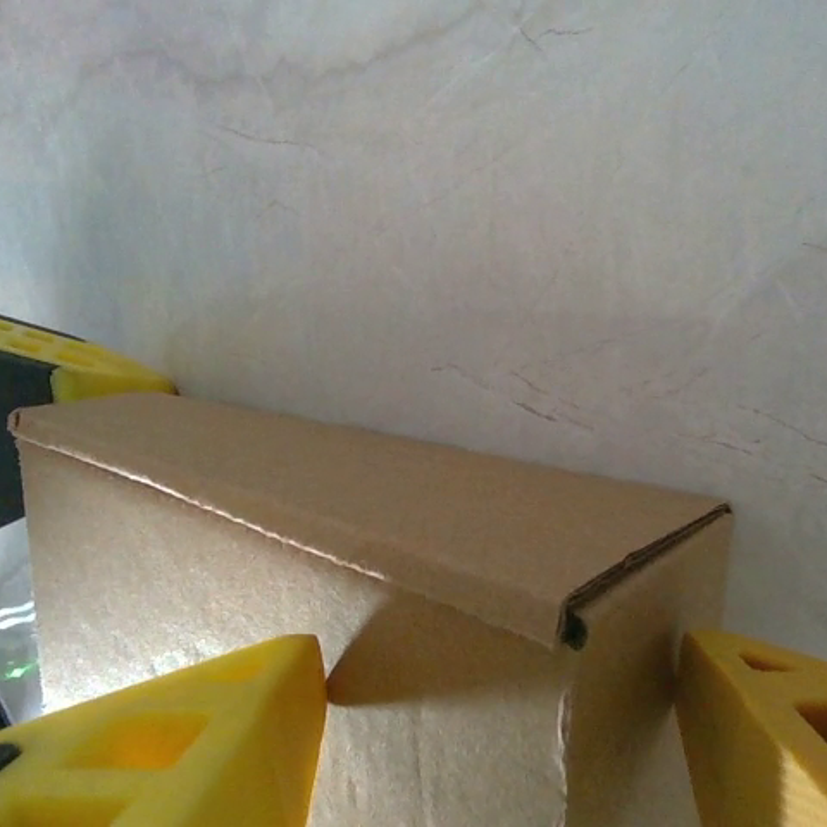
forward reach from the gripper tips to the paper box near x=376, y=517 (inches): 0.6
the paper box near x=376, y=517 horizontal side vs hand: left
